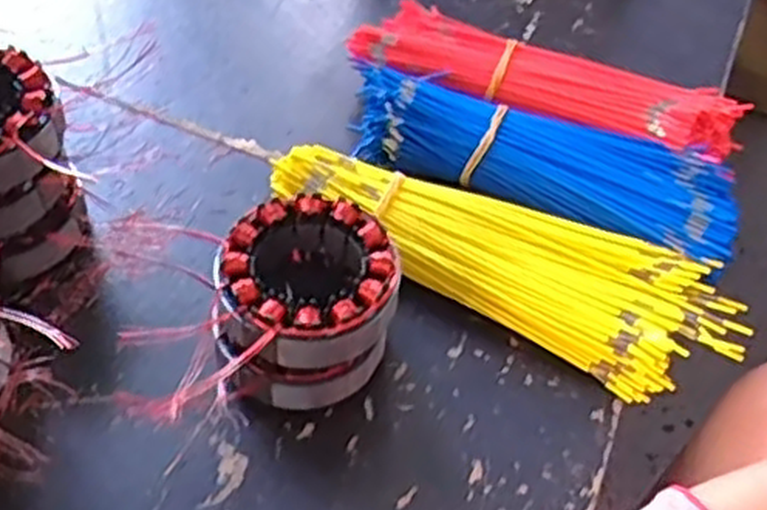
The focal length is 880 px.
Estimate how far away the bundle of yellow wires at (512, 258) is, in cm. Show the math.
Edges: (274, 160), (674, 389)
Physical size: about 26.6 cm
Size in pixels = sqrt((674 - 274)^2 + (389 - 160)^2) = 461 px
Depth = focal length * physical size / size in pixels = 880 * 26.6 / 461 = 50.8 cm
